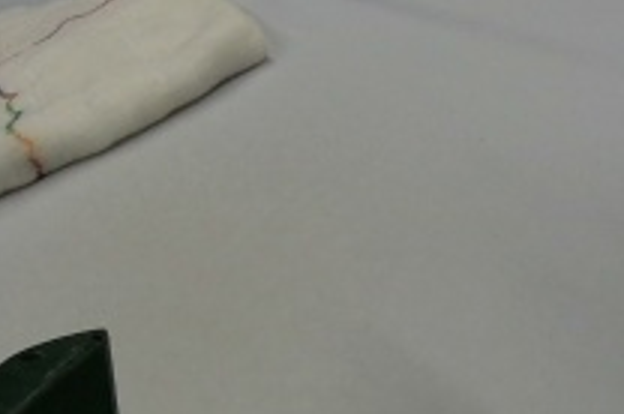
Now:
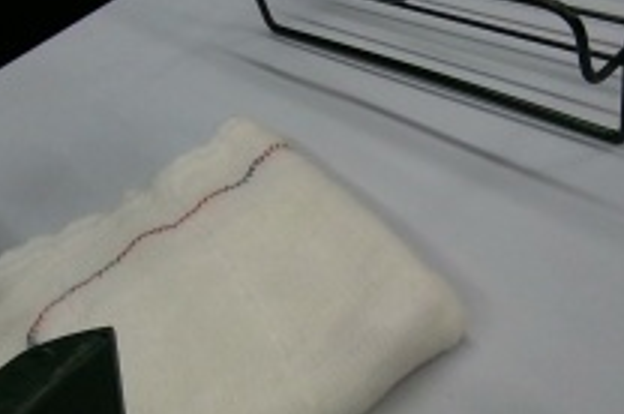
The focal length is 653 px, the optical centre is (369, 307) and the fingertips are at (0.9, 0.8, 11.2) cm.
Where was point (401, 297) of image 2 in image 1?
[224, 25]
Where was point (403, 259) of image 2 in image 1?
[228, 9]
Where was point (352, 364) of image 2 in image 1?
[189, 59]
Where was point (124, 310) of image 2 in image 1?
[51, 55]
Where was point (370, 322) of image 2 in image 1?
[203, 38]
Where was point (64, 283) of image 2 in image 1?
[10, 49]
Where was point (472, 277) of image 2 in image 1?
[279, 28]
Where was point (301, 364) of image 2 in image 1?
[159, 63]
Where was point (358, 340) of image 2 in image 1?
[194, 47]
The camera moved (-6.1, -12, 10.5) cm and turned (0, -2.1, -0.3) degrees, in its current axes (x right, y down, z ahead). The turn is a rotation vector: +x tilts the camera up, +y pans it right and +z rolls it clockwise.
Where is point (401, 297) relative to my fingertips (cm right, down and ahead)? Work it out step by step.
In image 1: (224, 25)
Lens distortion: small
With the camera's turn undone = (224, 25) rotated by (0, 2.1, 0.3) degrees = (250, 26)
Shift in y = 26 − 297 = -271 px
Pixels from centre = 26 − 307 = -281 px
Depth = (focal length × move down − pixels from centre × move ahead) / shift = (653 × (-12) − (-281) × 10.5) / (-271) = (-7836 − (-2950.5)) / (-271) = -4885.5 / (-271) = 18.0 cm
Right of the camera = (x − centre x) × depth / focal length = (401 − 369) × 18.0 / 653 = 0.9 cm
Down from the camera = (y − centre y) × depth / focal length = (297 − 307) × 18.0 / 653 = -0.3 cm
From the fingertips = (right, down, depth) − fingertips = (0.9, -0.3, 18.0) − (0.9, 0.8, 11.2) = (0.0, -1.1, 6.8) cm
Would the fingertips close on that exact spot? no
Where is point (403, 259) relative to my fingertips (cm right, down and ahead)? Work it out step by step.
In image 1: (228, 9)
Lens distortion: small
With the camera's turn undone = (228, 9) rotated by (0, 2.1, 0.3) degrees = (254, 10)
Shift in y = 10 − 259 = -249 px
Pixels from centre = 10 − 307 = -297 px
Depth = (focal length × move down − pixels from centre × move ahead) / shift = (653 × (-12) − (-297) × 10.5) / (-249) = (-7836 − (-3118.5)) / (-249) = -4717.5 / (-249) = 18.9 cm
Right of the camera = (x − centre x) × depth / focal length = (403 − 369) × 18.9 / 653 = 1.0 cm
Down from the camera = (y − centre y) × depth / focal length = (259 − 307) × 18.9 / 653 = -1.4 cm
From the fingertips = (right, down, depth) − fingertips = (1.0, -1.4, 18.9) − (0.9, 0.8, 11.2) = (0.1, -2.2, 7.7) cm
Would the fingertips close on that exact spot? no
